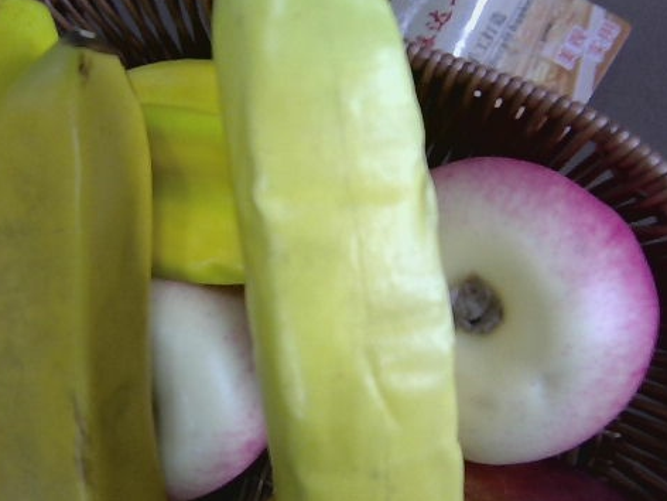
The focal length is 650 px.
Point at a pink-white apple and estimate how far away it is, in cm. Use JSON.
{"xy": [547, 271], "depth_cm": 14.9}
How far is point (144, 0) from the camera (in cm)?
20.5
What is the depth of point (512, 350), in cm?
15.1
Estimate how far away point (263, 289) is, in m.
0.104
